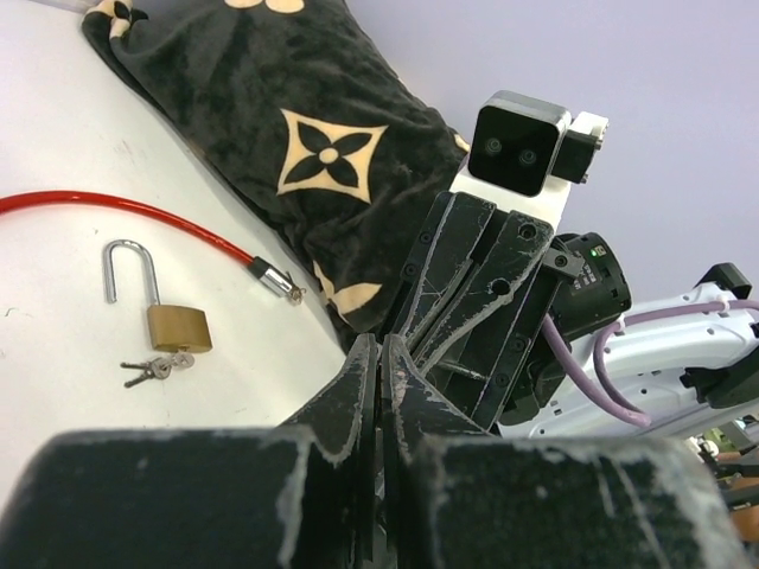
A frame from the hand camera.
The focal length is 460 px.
lateral move to align with the brass padlock at pixel x=178, y=328 (mm): 199 left
the brass padlock at pixel x=178, y=328 forward offset from fingertips along the gripper's axis (mm): 173
